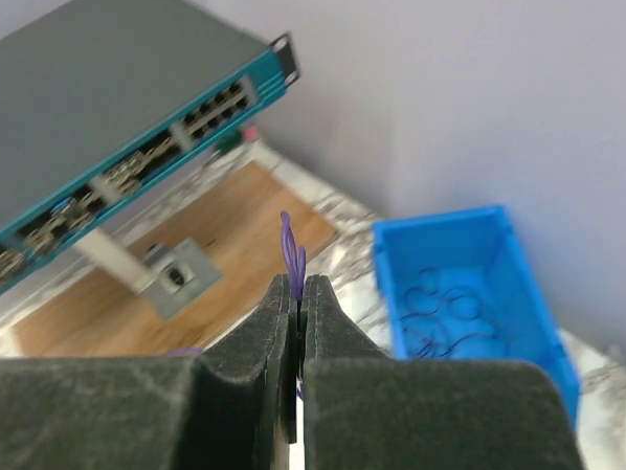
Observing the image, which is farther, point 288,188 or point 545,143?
point 288,188

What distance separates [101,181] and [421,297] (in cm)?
39.0

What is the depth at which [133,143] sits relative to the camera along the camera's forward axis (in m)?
0.29

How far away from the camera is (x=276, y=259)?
23.08 inches

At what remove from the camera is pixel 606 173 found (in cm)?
34.4

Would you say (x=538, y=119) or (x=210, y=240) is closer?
(x=538, y=119)

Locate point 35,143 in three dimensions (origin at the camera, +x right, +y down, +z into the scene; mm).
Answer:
(-211, -69, 312)

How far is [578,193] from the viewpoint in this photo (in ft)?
1.24

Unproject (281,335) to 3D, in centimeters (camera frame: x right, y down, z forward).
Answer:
(-0.7, 2.2, 9.0)

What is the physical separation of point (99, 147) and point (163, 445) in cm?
30.5

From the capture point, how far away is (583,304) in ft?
1.52

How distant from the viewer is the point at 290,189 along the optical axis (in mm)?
658

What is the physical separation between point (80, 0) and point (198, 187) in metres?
0.32

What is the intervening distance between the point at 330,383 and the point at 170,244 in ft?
2.08

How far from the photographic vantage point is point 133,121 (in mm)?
299

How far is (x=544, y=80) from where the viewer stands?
0.33 m

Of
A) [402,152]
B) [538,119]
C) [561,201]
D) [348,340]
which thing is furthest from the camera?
[402,152]

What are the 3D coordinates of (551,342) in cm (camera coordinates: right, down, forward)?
(21.6, 9.8, 36.5)

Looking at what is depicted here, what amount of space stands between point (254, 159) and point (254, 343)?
65.3cm

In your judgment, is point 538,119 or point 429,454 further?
point 538,119

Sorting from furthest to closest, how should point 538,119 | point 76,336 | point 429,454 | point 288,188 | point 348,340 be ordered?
point 288,188 → point 76,336 → point 538,119 → point 348,340 → point 429,454

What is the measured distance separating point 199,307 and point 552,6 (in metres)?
0.50

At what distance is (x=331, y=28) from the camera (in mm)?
463
